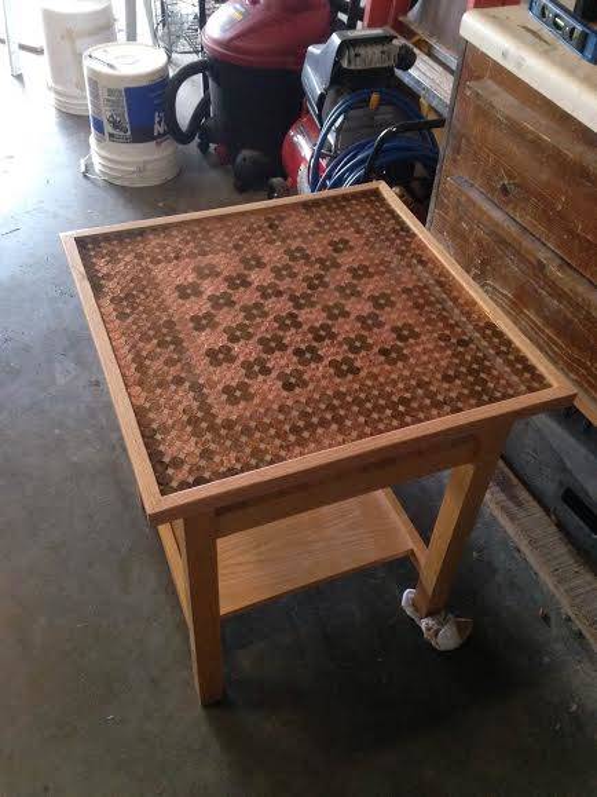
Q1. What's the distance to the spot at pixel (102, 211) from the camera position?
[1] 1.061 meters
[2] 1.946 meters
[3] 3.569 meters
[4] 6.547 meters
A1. [3]

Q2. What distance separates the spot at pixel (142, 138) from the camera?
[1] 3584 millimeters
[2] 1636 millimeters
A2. [1]

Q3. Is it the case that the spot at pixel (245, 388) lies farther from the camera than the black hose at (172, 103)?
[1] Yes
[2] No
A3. [2]

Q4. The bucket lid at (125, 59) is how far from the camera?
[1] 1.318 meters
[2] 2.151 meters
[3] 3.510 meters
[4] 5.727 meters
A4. [3]

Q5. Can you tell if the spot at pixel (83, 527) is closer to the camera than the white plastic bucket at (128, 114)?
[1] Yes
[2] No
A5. [1]

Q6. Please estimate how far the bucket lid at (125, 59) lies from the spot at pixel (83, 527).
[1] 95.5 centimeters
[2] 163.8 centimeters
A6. [2]

